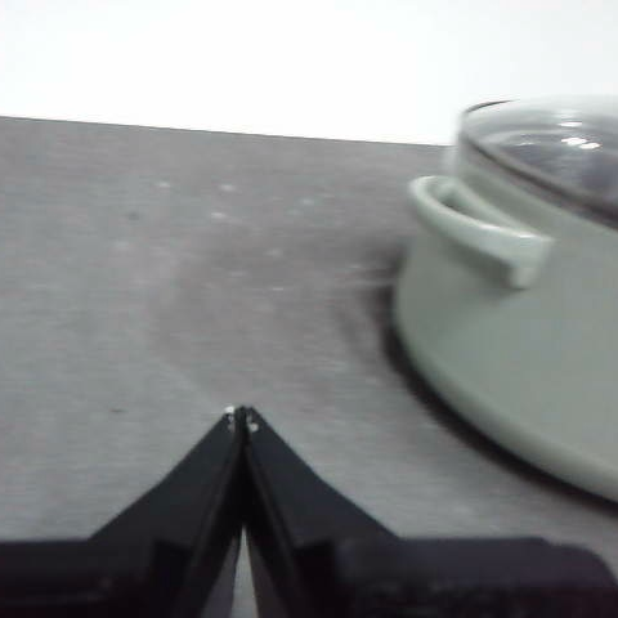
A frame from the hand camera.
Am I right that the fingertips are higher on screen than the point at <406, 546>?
Yes.

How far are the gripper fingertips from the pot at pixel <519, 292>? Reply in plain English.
The separation between the fingertips and the pot at pixel <519, 292> measures 0.179 m.

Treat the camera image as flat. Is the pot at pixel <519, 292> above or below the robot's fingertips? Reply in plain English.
The pot at pixel <519, 292> appears above the robot's fingertips in the camera image.

